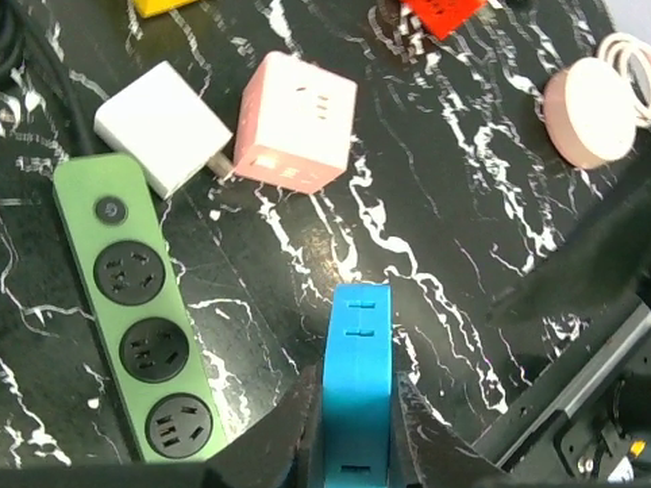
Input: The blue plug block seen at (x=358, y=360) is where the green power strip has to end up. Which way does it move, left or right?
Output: Right.
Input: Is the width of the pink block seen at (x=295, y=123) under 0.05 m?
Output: No.
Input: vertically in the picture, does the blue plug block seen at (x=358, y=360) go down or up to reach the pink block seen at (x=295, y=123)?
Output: Up.
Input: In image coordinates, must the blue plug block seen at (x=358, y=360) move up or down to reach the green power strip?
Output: Up.
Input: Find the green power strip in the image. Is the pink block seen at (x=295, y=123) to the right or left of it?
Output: Right.
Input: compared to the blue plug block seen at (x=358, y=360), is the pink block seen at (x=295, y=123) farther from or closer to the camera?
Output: Farther.
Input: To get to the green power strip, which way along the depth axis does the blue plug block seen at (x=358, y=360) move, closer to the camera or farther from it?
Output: Farther.
